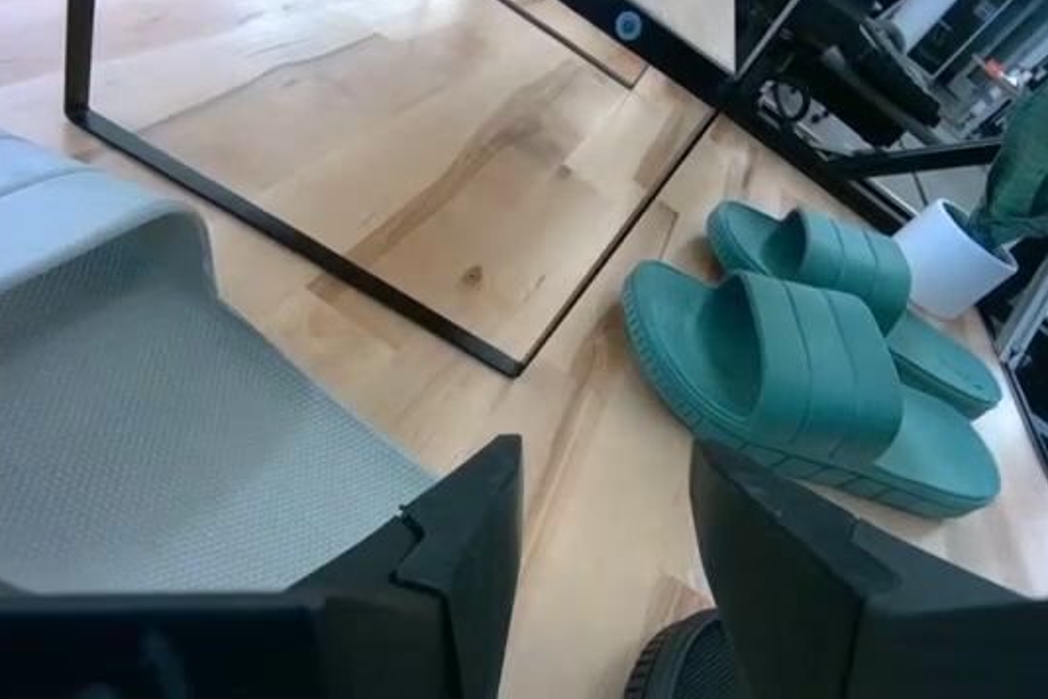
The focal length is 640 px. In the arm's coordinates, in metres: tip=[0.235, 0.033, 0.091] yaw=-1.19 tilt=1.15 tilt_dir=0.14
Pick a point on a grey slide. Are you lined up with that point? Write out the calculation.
Grey slide: at (146, 464)
Spot straight below the gripper: (421, 631)
Offset right in the image ~ -0.079 m
Offset up in the image ~ 0.027 m
Image right, in the arm's axes = (cos(yaw), sin(yaw)) = (cos(-1.19), sin(-1.19)) = (0.372, -0.928)
Image up, in the arm's axes = (-sin(yaw), cos(yaw)) = (0.928, 0.372)
Move = offset right * image right + offset up * image up = -0.079 * (0.372, -0.928) + 0.027 * (0.928, 0.372) = (-0.004, 0.083) m
Target = tip + move = (0.235, 0.033) + (-0.004, 0.083) = (0.231, 0.116) m
Length of the move = sqrt((-0.004)**2 + 0.083**2) = 0.083 m
Lined up (within 0.02 m)? 0.083 >= 0.02, so no
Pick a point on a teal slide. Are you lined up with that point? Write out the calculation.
Teal slide: at (813, 250)
Spot straight below the gripper: (421, 631)
Offset right in the image ~ 0.178 m
Offset up in the image ~ 0.218 m
Image right, in the arm's axes = (cos(yaw), sin(yaw)) = (cos(-1.19), sin(-1.19)) = (0.372, -0.928)
Image up, in the arm's axes = (-sin(yaw), cos(yaw)) = (0.928, 0.372)
Move = offset right * image right + offset up * image up = 0.178 * (0.372, -0.928) + 0.218 * (0.928, 0.372) = (0.269, -0.084) m
Target = tip + move = (0.235, 0.033) + (0.269, -0.084) = (0.504, -0.051) m
Length of the move = sqrt(0.269**2 + (-0.084)**2) = 0.282 m
Lined up (within 0.02 m)? 0.282 >= 0.02, so no
